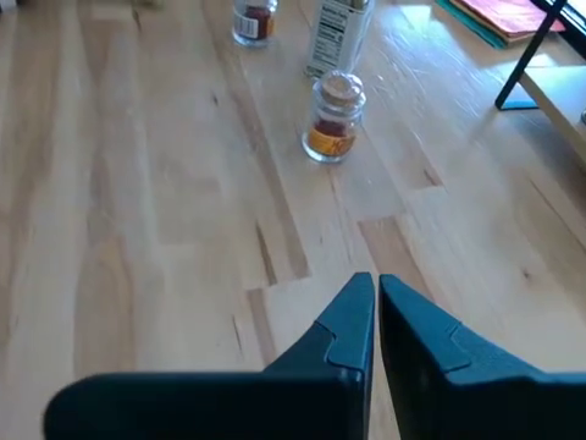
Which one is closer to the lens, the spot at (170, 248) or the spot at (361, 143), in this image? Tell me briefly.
The spot at (170, 248).
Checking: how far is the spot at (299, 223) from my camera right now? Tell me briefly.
Approximately 277 millimeters.
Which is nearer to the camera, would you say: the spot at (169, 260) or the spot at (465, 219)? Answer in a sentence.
The closer one is the spot at (169, 260).
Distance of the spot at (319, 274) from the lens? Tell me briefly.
255 millimeters.
